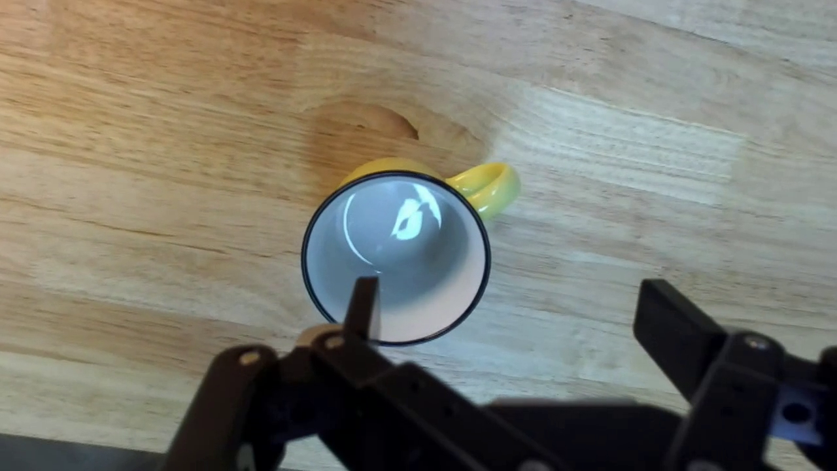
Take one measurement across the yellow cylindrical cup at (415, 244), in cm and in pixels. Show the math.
True size ≈ 9.1 cm
Edge pixels: (317, 210), (489, 270)
Size in the image = √((489 − 317)² + (270 − 210)²) = 182 px
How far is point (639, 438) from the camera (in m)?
0.087
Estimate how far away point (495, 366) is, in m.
0.367
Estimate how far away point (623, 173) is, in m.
0.327
